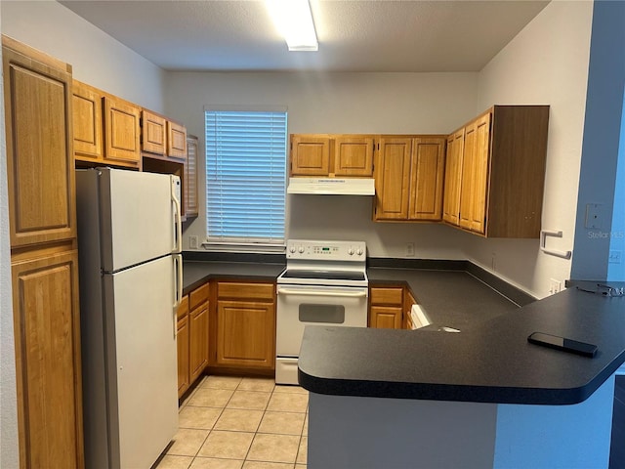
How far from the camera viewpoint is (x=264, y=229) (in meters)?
3.87

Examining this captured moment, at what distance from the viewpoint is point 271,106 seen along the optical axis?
3.72 meters

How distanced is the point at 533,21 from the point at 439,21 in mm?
529

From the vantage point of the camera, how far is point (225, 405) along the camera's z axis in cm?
299

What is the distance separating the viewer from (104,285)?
1.84m

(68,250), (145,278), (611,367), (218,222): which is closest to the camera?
(611,367)

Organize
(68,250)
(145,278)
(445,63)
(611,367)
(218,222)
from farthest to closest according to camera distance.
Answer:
1. (218,222)
2. (445,63)
3. (145,278)
4. (68,250)
5. (611,367)

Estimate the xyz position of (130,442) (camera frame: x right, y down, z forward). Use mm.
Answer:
(-899, 1024, 2002)

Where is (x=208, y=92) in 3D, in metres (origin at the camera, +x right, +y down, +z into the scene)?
(-0.96, -1.32, 3.76)

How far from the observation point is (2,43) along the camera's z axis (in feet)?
4.33

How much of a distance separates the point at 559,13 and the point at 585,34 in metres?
0.34

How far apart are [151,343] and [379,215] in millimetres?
2048

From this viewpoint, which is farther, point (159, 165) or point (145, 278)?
point (159, 165)

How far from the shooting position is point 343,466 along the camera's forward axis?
1.06 meters

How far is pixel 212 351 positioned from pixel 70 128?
2.24m

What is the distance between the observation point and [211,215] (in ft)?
12.7

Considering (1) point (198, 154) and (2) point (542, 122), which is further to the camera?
(1) point (198, 154)

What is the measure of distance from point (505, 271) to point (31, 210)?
8.80 ft

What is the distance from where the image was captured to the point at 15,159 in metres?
1.39

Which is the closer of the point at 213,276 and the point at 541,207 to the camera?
the point at 541,207

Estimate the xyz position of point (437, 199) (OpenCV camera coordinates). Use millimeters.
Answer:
(1039, -287, 3359)

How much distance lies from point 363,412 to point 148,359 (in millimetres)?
1519

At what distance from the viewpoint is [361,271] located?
11.8ft
